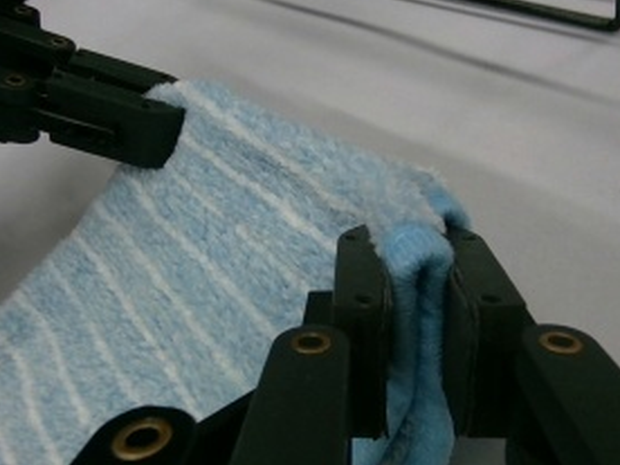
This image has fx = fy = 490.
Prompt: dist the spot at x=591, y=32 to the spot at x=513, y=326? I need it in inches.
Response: 5.0 inches

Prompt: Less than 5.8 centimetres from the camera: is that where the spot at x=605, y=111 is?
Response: no

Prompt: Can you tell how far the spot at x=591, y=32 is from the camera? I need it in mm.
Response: 150 millimetres

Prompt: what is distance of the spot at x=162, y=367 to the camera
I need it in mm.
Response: 130 millimetres

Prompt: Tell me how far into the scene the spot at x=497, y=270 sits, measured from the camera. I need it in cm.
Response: 8.3 centimetres

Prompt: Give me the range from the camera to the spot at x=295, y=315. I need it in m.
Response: 0.111 metres

